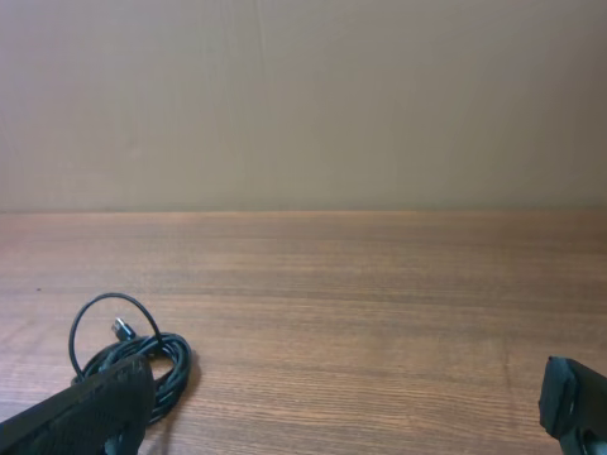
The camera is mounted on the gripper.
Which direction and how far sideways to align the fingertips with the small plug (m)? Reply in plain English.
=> From here, 0.225 meters to the left.
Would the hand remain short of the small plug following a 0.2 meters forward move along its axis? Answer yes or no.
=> Yes
